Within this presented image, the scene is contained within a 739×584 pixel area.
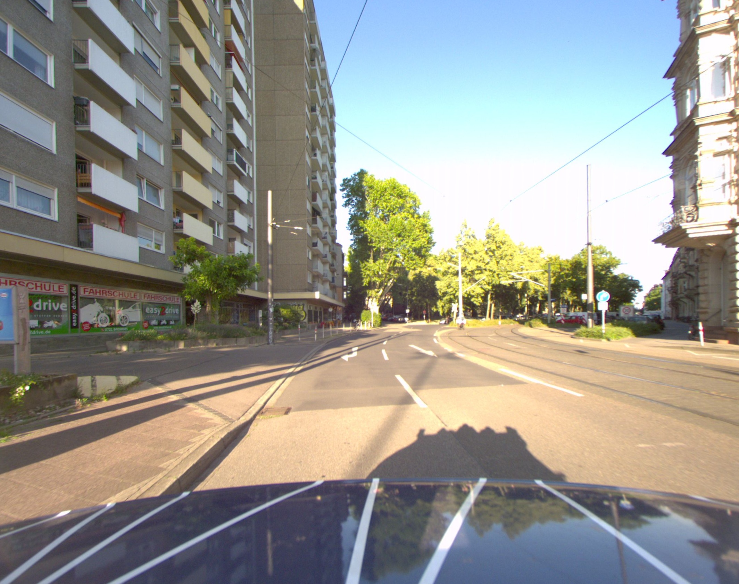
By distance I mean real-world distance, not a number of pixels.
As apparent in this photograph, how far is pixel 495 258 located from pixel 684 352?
40472mm

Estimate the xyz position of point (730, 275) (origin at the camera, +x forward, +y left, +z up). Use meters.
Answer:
(12.67, -14.78, 0.65)

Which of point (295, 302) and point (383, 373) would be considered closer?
point (383, 373)

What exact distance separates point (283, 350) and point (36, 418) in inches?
424

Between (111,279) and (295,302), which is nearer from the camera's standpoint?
(111,279)

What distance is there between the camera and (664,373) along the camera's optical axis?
22.9 ft

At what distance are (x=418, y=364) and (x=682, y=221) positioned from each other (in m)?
13.1

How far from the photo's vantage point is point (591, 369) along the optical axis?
7.61 m

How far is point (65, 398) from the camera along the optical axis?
209 inches

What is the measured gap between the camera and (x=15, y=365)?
5.19 metres

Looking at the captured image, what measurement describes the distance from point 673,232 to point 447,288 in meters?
36.1

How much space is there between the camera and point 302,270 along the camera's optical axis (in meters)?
35.4

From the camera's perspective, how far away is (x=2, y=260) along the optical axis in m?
11.6

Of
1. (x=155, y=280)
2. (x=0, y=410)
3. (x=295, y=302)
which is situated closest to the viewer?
(x=0, y=410)

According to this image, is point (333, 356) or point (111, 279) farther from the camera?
point (111, 279)

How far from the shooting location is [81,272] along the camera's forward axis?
14.6m

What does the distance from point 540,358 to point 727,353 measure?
6.67m

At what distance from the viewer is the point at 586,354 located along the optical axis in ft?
34.1

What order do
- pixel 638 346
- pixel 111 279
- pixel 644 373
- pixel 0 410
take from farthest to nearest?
pixel 111 279 > pixel 638 346 > pixel 644 373 > pixel 0 410

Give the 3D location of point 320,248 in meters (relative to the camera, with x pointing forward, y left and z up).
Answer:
(39.60, 5.99, 5.19)

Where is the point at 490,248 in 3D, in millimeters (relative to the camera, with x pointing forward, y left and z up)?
(52430, -20123, 7050)

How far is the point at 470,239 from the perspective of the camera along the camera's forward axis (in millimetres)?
48503

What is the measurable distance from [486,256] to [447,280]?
28.4 feet
